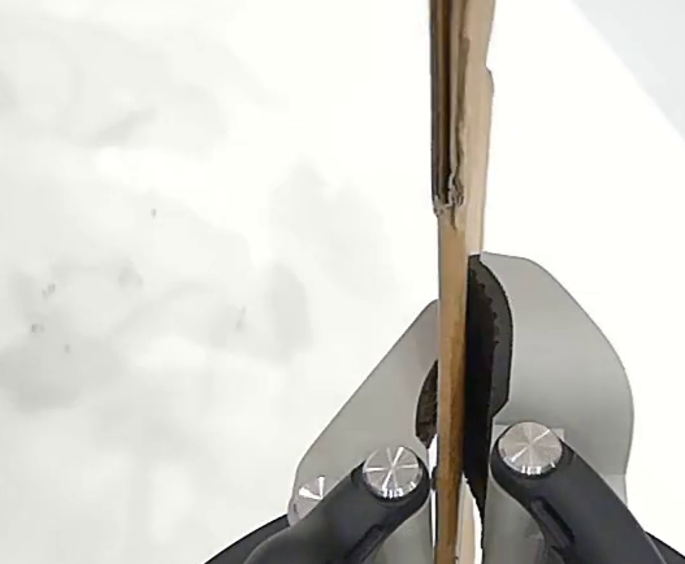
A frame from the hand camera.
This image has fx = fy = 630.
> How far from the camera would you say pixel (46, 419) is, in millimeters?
301mm
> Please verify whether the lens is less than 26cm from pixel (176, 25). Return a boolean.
false
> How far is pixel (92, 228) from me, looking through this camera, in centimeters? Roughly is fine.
36cm
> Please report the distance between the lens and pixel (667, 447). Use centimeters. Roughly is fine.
31cm
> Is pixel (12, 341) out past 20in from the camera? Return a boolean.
false
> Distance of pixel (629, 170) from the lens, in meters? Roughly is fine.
0.42m
